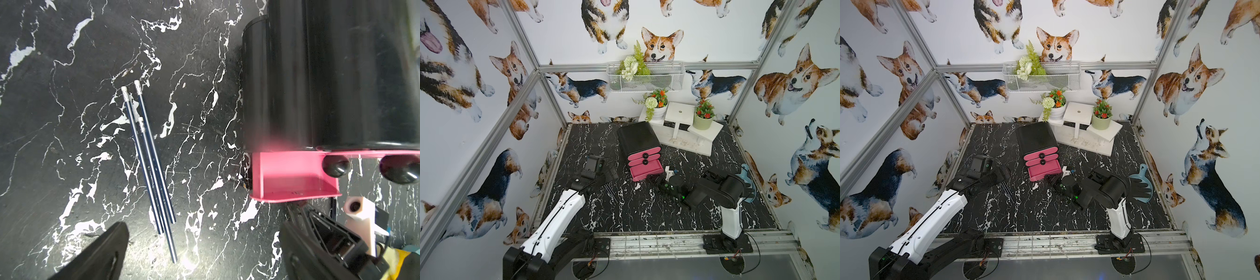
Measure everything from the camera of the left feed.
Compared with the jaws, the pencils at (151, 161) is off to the left.
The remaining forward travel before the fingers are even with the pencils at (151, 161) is 4.5 in.
